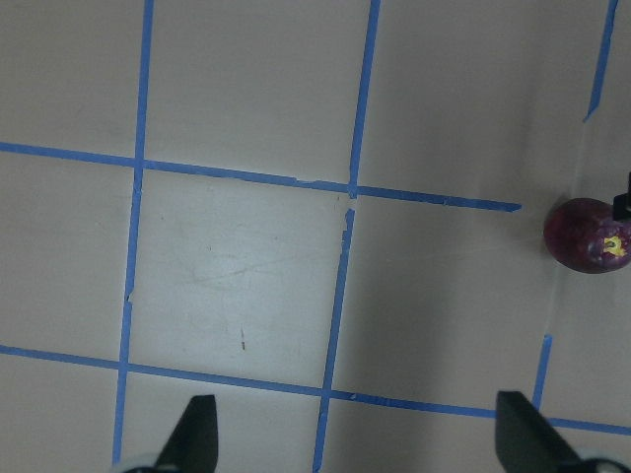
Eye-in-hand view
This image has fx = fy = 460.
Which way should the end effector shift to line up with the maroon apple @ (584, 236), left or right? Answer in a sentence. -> Compared with the jaws, the maroon apple @ (584, 236) is off to the right.
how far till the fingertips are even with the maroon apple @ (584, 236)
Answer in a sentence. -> Along the gripper's pointing direction, the maroon apple @ (584, 236) lies ahead of the fingertips by 27.9 centimeters.
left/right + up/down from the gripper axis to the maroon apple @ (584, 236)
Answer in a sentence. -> To center the maroon apple @ (584, 236) on the tool axis, the gripper moves 23.7 centimeters right and 2.8 centimeters up.
